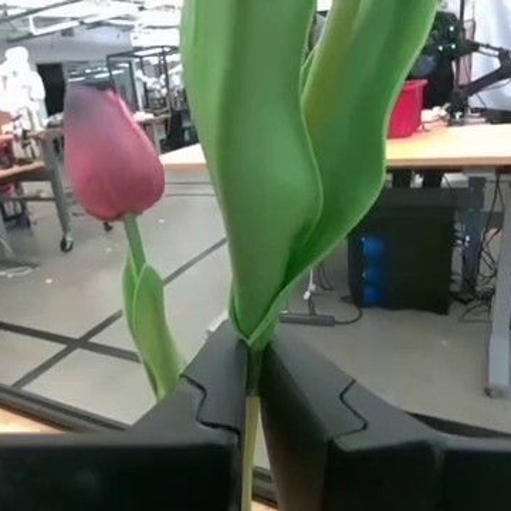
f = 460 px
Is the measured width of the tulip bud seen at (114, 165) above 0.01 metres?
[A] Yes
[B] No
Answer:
[A] Yes
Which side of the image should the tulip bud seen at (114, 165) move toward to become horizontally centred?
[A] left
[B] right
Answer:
[B] right
